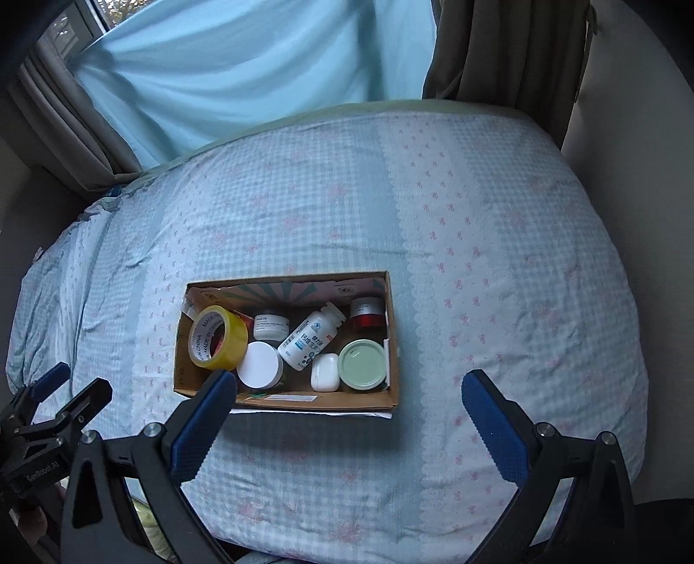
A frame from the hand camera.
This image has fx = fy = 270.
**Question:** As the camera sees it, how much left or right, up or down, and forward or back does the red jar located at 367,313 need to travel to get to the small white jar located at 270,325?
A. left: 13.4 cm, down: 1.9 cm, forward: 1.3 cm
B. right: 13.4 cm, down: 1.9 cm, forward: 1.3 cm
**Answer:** A.

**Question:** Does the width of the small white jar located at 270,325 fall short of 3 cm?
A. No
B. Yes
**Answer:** A.

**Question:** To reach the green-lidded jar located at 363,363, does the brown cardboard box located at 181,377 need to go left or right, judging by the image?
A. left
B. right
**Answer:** B.

